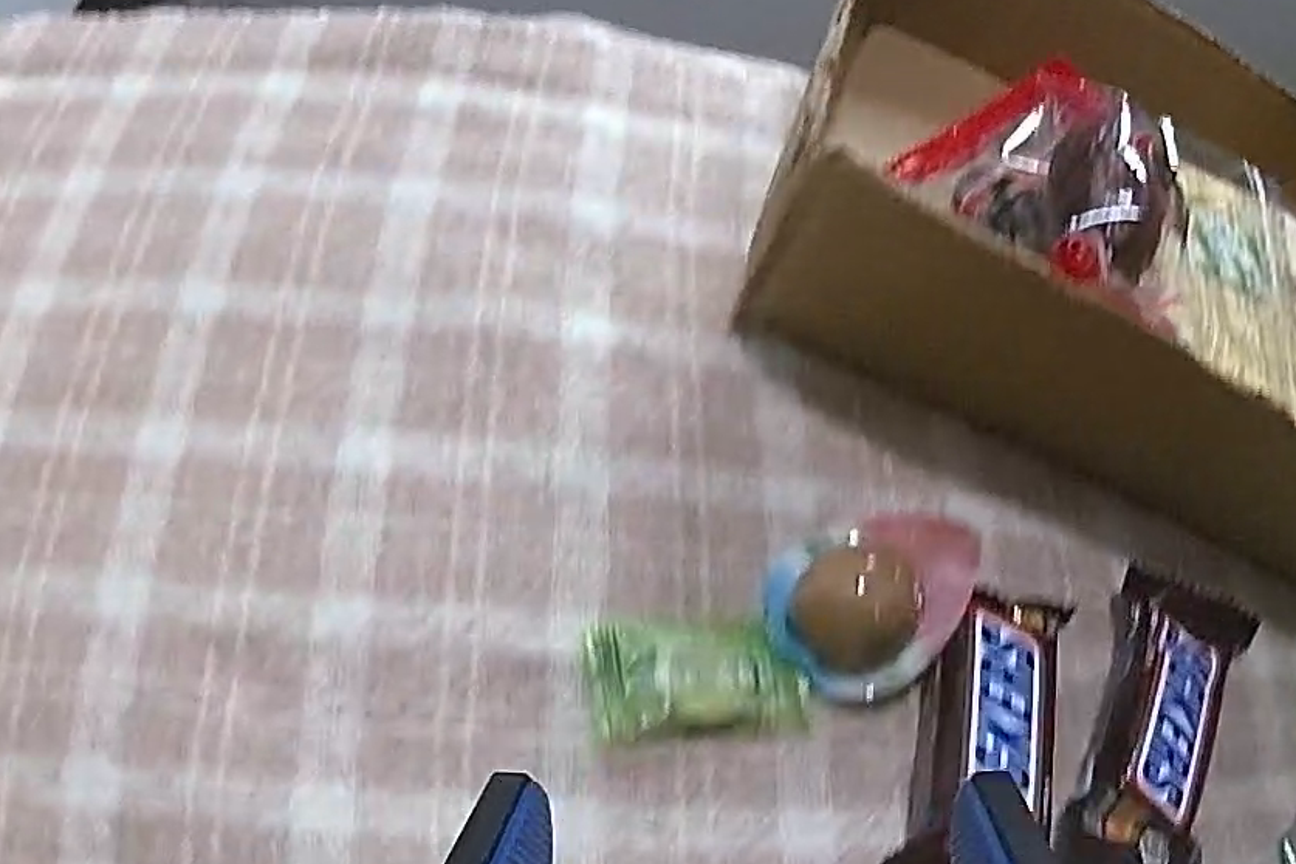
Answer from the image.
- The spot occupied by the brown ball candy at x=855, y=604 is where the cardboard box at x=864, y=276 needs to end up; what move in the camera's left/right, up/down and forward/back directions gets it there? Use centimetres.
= 0.4 to the left, 7.4 down, 1.3 back
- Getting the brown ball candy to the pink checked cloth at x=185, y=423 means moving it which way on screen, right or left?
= left
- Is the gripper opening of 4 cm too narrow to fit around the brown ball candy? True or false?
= False
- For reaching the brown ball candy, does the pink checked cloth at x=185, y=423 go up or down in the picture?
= down
